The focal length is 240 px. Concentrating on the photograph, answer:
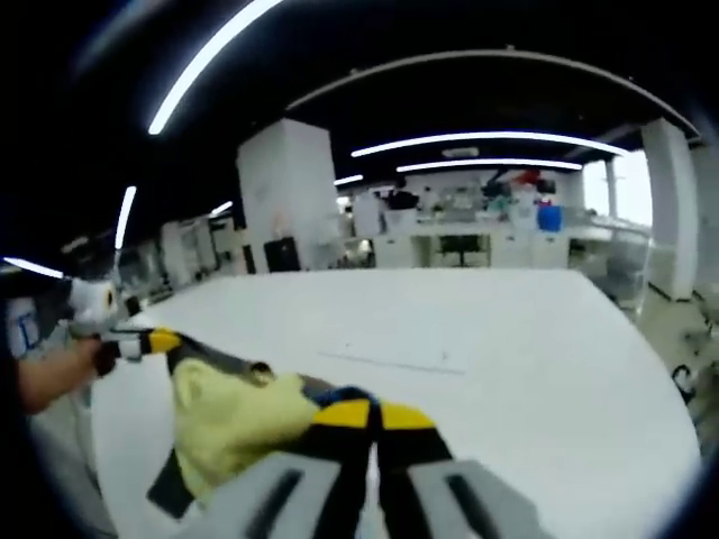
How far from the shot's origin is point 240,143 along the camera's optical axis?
8.218ft

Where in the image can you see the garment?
(230, 421)

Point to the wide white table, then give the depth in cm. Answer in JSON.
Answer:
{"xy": [528, 371], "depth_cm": 30.3}

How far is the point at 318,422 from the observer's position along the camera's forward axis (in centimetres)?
8.8

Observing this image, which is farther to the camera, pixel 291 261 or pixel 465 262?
pixel 465 262

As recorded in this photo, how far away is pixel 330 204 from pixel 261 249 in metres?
1.168

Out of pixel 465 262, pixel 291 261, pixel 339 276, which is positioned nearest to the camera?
pixel 339 276

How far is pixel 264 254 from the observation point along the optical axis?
2.895 metres

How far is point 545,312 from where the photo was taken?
1.492 feet

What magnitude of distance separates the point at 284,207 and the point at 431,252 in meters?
1.914

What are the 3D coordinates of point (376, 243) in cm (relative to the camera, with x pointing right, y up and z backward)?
(7.9, 49.3, -238.1)

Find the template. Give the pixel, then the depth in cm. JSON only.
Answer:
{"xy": [393, 362], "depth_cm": 40.7}

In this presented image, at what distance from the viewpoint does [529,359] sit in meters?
0.327

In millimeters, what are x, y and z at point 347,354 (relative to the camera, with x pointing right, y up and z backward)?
(-42, -124, -453)

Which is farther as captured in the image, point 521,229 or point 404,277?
point 521,229

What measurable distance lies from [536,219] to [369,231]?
5.709 ft

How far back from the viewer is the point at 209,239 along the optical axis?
479.6 centimetres

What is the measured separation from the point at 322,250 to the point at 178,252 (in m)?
3.984

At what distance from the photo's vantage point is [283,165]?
7.939 ft

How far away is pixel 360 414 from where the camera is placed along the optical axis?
0.096 m
